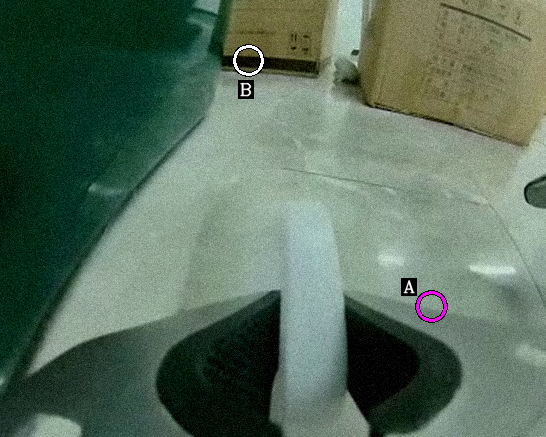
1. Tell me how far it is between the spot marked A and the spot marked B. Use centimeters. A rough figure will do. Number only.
102
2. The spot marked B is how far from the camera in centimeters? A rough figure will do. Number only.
80
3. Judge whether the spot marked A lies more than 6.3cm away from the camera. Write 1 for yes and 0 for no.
1
